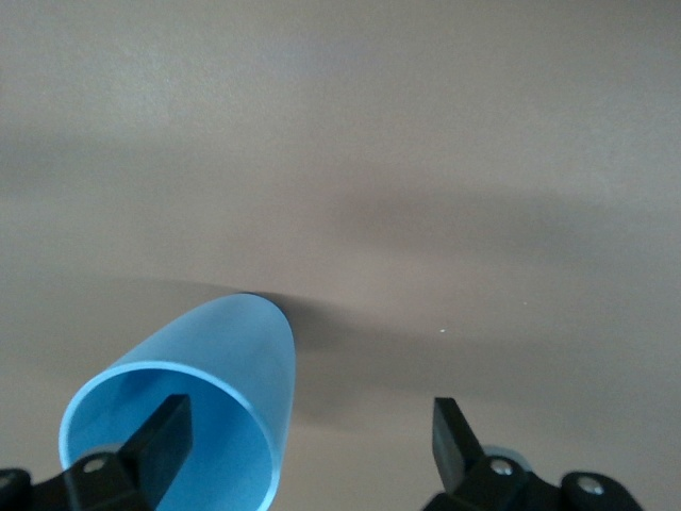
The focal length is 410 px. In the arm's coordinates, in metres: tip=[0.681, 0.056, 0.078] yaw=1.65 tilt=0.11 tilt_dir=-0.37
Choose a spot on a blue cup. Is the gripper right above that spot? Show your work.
Blue cup: pixel (226, 353)
Going straight down, the gripper lands at: (330, 328)
Gap right in the picture ≈ -0.033 m
Gap up in the picture ≈ 0.025 m (measured parallel to the ground, though from here the point appears below the landing spot)
Picture right, in the arm's axes = (cos(yaw), sin(yaw)) = (cos(1.65), sin(1.65)) = (-0.079, 0.997)
Picture up, in the arm's axes = (-sin(yaw), cos(yaw)) = (-0.997, -0.079)
Move = gap right × picture right + gap up × picture up = -0.033 × (-0.079, 0.997) + 0.025 × (-0.997, -0.079) = (-0.022, -0.035) m
Goal = tip + move = (0.681, 0.056) + (-0.022, -0.035) = (0.659, 0.021) m
Distance to move = √((-0.022)² + (-0.035)²) = 0.041 m
Lined up (within 0.02 m)? 0.041 ≥ 0.02, so no
